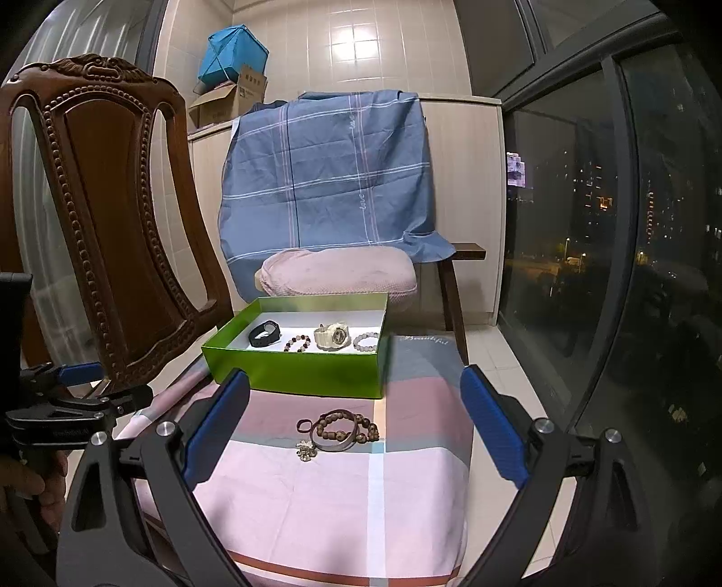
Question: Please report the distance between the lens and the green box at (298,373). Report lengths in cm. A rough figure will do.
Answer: 36 cm.

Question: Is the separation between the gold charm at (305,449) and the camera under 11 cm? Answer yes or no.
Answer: No.

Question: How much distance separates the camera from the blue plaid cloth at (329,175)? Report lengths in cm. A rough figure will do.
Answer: 112 cm.

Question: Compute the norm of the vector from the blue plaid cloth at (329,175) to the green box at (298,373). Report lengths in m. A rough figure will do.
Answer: 0.98 m.

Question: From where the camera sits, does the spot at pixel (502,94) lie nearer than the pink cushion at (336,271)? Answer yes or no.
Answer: No.

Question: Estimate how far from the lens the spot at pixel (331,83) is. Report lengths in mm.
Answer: 1324 mm.

